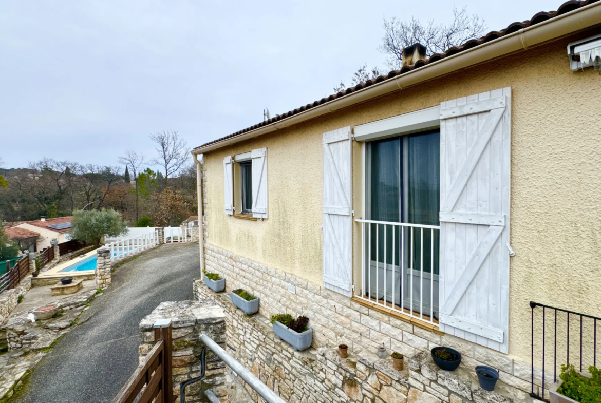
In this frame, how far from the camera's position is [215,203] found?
7.79 metres

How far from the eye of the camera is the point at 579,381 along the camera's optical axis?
1.96 m

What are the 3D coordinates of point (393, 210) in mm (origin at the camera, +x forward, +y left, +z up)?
(3537, -1239, -117)

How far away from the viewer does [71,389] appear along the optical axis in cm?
542

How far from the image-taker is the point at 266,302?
5.55 meters

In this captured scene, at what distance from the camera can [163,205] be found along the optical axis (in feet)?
84.0

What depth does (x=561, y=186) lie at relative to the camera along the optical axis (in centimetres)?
219

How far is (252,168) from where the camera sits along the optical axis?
5867 mm

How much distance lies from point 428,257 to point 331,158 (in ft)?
6.17

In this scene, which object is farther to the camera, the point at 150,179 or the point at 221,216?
the point at 150,179

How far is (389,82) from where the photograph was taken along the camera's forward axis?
300cm

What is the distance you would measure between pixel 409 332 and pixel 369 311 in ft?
1.84

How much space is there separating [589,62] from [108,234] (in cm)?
2471

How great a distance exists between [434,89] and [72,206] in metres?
39.0

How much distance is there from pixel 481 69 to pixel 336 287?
10.4ft

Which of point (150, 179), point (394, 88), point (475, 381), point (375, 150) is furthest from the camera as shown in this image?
point (150, 179)

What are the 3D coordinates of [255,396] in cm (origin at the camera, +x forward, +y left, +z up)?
(505, 87, -372)

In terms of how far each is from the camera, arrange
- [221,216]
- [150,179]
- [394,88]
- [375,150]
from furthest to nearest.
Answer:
[150,179], [221,216], [375,150], [394,88]

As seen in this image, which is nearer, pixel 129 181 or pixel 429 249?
pixel 429 249

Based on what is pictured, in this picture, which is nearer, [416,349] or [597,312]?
[597,312]

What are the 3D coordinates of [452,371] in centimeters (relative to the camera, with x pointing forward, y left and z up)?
(264, -152, -170)

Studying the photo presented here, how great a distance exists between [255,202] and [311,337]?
2.90 meters

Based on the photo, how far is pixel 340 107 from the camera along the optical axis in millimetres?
3676
